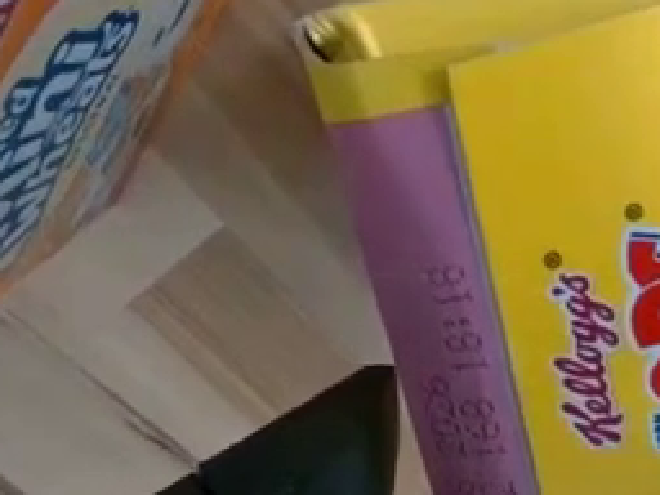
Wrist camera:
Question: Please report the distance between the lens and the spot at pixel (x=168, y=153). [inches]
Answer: Depth: 8.1 in.

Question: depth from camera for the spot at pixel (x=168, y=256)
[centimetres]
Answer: It's roughly 21.3 cm from the lens.

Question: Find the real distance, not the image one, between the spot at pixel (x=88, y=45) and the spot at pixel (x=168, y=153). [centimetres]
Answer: Straight line: 8.6 cm.

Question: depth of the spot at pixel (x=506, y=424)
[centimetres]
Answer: Around 7.9 cm.

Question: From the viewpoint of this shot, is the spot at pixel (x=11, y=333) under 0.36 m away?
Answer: Yes.

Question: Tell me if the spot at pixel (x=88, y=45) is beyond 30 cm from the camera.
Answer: No.

